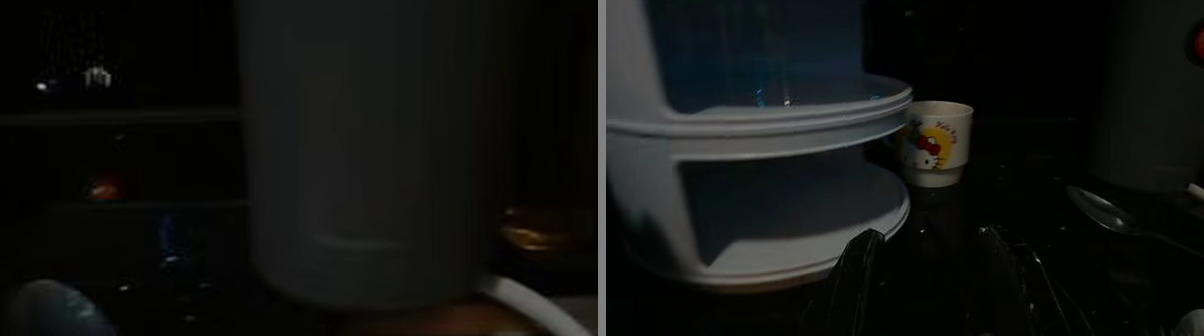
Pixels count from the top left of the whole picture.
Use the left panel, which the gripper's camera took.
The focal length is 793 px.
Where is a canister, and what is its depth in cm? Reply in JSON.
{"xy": [380, 61], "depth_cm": 27.5}
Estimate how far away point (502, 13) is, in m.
0.277
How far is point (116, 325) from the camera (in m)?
0.312
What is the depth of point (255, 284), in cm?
34.8
